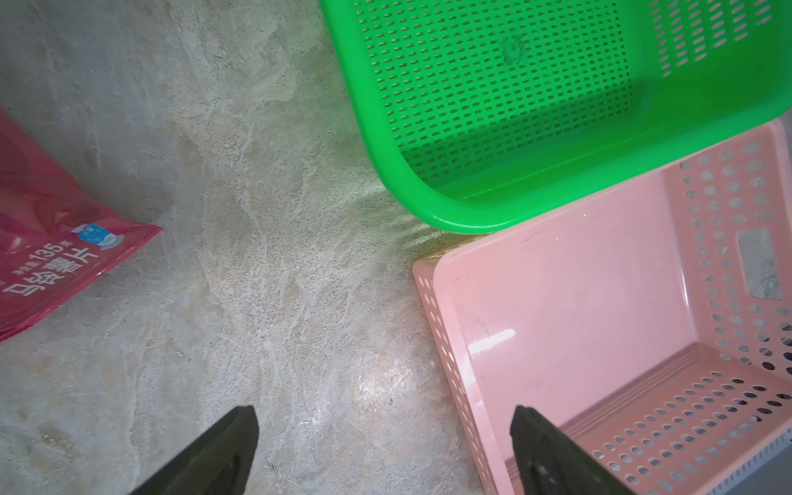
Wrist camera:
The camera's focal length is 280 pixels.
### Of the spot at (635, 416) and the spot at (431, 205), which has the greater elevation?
the spot at (431, 205)

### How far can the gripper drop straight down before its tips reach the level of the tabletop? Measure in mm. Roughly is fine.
144 mm

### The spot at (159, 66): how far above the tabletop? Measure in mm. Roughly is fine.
0 mm

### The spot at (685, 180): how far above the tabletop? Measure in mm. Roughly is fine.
22 mm

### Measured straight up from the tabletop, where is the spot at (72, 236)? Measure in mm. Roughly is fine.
56 mm

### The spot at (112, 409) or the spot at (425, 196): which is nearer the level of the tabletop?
the spot at (112, 409)

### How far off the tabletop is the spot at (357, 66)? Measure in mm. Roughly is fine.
93 mm

